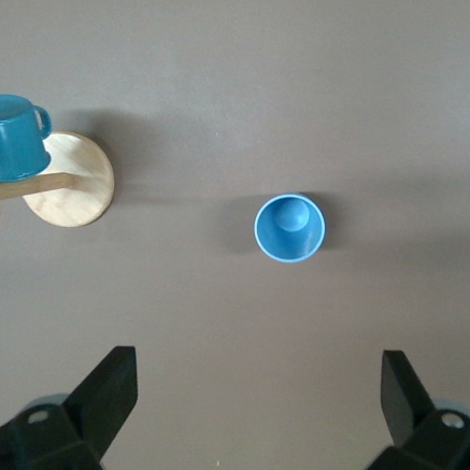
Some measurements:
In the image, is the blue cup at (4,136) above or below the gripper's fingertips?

above

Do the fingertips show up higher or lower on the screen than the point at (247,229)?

lower

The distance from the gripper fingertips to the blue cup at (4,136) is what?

roughly 0.392 meters

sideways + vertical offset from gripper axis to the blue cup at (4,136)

left 0.270 meters, then up 0.120 meters

